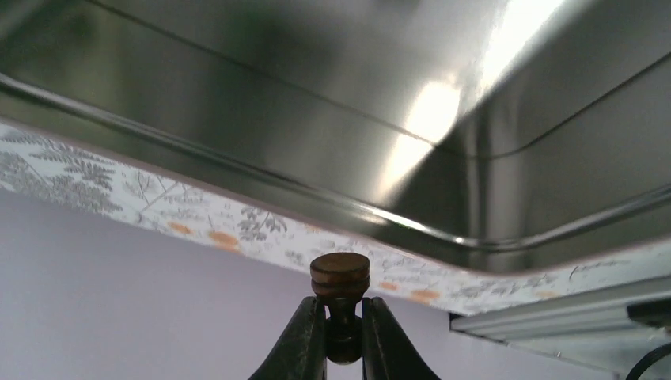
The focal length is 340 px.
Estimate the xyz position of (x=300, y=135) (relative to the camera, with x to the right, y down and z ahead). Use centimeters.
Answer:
(-1.3, -1.9, 12.0)

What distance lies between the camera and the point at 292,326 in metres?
0.072

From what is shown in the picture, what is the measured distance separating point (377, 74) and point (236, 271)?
0.327 m

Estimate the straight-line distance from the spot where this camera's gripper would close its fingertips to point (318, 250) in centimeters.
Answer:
19.7

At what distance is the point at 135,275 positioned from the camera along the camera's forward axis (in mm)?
360

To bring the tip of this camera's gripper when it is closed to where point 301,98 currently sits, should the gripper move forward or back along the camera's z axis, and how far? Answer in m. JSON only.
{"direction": "forward", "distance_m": 0.033}

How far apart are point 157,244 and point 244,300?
4.52 inches

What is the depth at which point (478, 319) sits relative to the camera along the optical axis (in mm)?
392

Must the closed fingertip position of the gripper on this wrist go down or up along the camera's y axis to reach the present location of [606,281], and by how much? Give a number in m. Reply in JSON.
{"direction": "down", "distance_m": 0.032}

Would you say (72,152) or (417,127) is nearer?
(417,127)

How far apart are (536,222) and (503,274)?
0.79 inches

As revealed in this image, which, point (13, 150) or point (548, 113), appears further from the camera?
point (13, 150)

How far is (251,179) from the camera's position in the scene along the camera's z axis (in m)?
0.105

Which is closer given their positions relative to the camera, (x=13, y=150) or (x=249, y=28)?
(x=249, y=28)

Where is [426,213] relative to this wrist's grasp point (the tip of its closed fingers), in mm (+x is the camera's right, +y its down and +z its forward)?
(31, -26, 29)

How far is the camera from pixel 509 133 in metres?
0.131

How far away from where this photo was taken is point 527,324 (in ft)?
1.145

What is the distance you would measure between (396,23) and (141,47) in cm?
8.4

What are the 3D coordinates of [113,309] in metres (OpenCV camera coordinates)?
(-0.225, 0.121, 0.342)

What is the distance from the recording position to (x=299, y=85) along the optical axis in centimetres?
13.0

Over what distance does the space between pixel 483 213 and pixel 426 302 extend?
0.883ft

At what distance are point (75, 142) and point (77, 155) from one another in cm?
16.6

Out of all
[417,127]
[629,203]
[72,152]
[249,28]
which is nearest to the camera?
[629,203]

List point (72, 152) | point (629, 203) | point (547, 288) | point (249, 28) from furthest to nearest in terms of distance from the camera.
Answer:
point (547, 288) > point (72, 152) > point (249, 28) > point (629, 203)

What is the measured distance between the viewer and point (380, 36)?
0.362 ft

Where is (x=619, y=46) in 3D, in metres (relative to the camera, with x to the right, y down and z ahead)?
(0.081, -0.041, 0.098)

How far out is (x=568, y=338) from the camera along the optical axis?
0.365 meters
